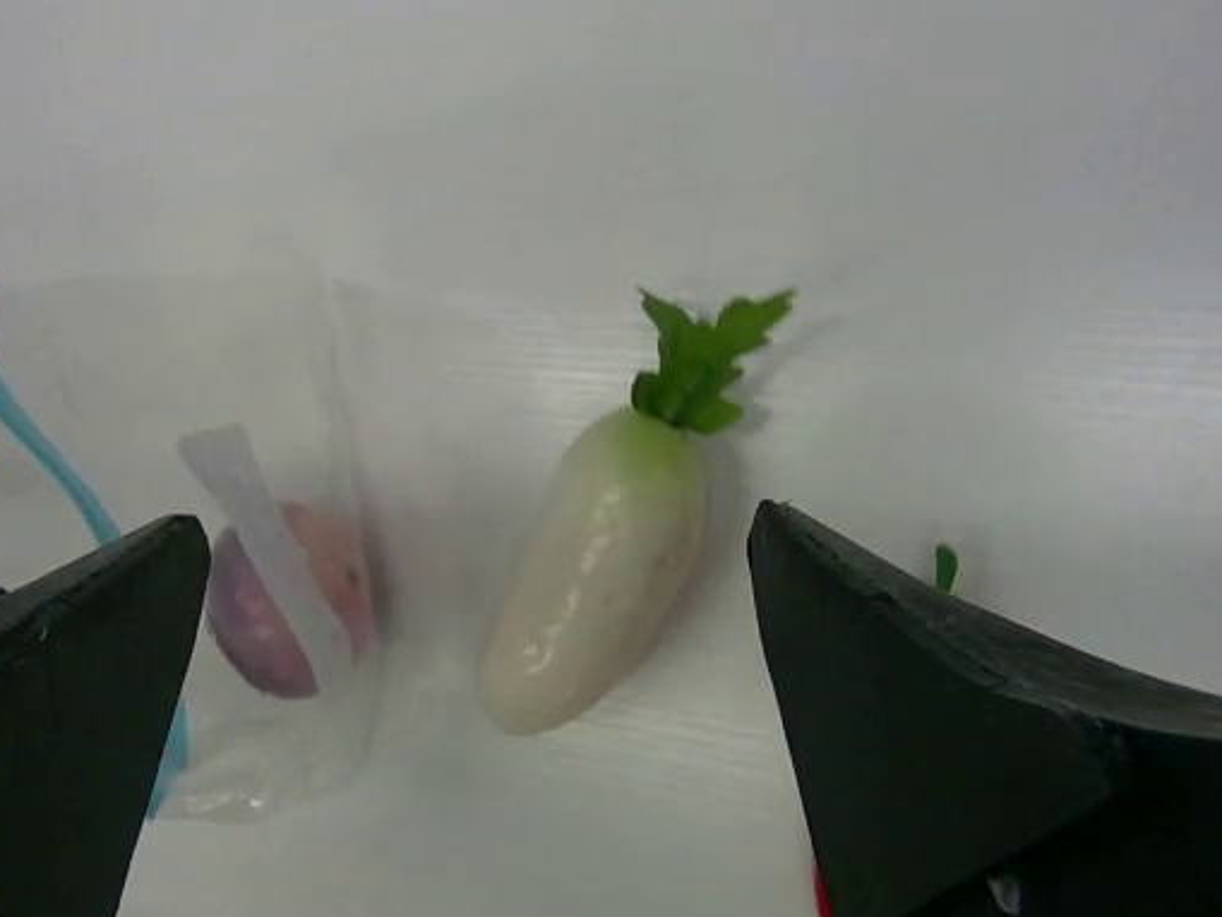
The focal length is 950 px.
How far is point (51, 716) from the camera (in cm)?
10.0
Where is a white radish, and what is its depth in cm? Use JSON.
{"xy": [608, 558], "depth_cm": 31.8}
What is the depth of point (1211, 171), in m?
0.281
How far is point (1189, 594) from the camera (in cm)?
28.1
